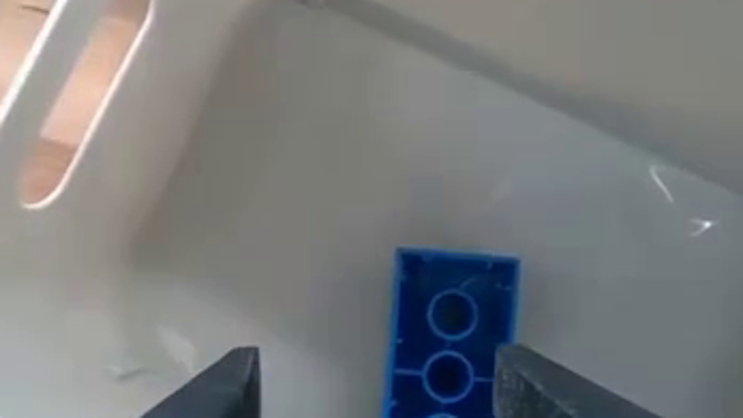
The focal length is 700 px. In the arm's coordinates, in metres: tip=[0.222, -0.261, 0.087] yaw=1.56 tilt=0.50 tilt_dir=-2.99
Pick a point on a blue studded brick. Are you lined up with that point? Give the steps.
Blue studded brick: at (448, 380)
Going straight down, the gripper lands at: (386, 365)
Offset right in the image ≈ 0.016 m
Offset up in the image ≈ -0.004 m
Image right, in the arm's axes = (cos(yaw), sin(yaw)) = (cos(1.56), sin(1.56)) = (0.011, 1.000)
Image up, in the arm's axes = (-sin(yaw), cos(yaw)) = (-1.000, 0.011)
Move = offset right × image right + offset up × image up = 0.016 × (0.011, 1.000) + (-0.004) × (-1.000, 0.011) = (0.004, 0.016) m
Goal = tip + move = (0.222, -0.261) + (0.004, 0.016) = (0.226, -0.245) m
Distance to move = √(0.004² + 0.016²) = 0.016 m
Lined up (within 0.02 m)? 0.016 < 0.02, so yes
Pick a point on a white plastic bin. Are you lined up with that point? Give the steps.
White plastic bin: at (262, 125)
Going straight down, the gripper lands at: (386, 365)
Offset right in the image ≈ -0.037 m
Offset up in the image ≈ 0.072 m
Image right, in the arm's axes = (cos(yaw), sin(yaw)) = (cos(1.56), sin(1.56)) = (0.011, 1.000)
Image up, in the arm's axes = (-sin(yaw), cos(yaw)) = (-1.000, 0.011)
Move = offset right × image right + offset up × image up = -0.037 × (0.011, 1.000) + 0.072 × (-1.000, 0.011) = (-0.072, -0.036) m
Goal = tip + move = (0.222, -0.261) + (-0.072, -0.036) = (0.150, -0.297) m
Distance to move = √((-0.072)² + (-0.036)²) = 0.080 m
Lined up (within 0.02 m)? 0.080 ≥ 0.02, so no
